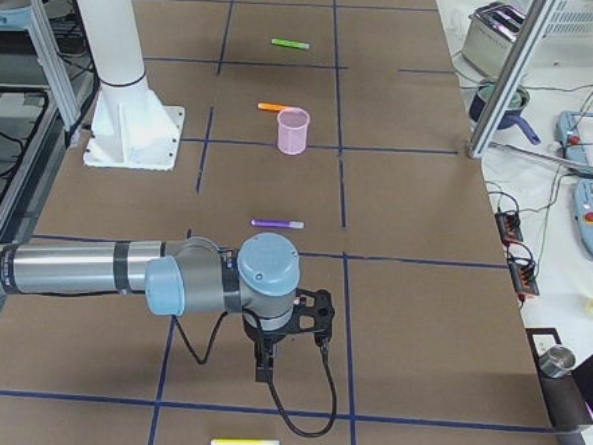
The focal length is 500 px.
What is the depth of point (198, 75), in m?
1.672
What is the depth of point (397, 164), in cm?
143.9
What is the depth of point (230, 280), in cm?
61.1
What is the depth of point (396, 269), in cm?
122.2
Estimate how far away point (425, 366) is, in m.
1.074
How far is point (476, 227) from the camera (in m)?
1.297
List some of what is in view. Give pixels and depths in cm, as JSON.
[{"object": "orange highlighter pen", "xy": [261, 105], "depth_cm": 157.3}, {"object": "green highlighter pen", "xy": [281, 42], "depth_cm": 177.8}, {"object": "yellow highlighter pen", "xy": [256, 444], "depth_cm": 97.0}, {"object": "pink translucent pen holder", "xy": [292, 128], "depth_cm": 139.5}, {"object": "white plastic basket", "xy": [586, 6], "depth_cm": 187.7}, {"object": "white chrome toaster", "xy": [492, 31], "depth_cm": 174.5}]
